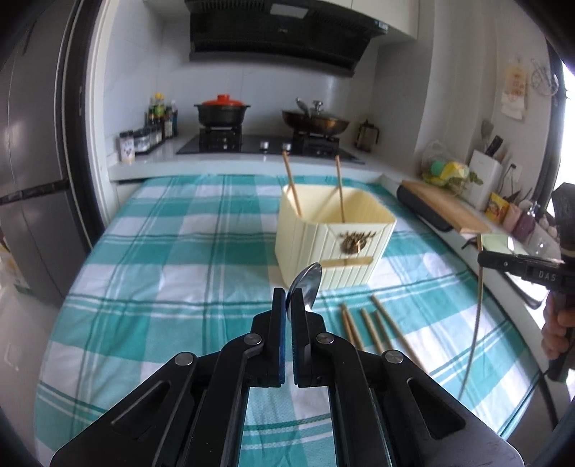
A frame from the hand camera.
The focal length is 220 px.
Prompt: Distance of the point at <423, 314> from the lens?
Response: 12.3 inches

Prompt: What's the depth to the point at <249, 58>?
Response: 33.1 inches

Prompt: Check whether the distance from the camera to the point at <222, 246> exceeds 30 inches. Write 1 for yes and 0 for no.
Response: 0

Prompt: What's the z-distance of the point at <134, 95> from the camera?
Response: 24.9 inches

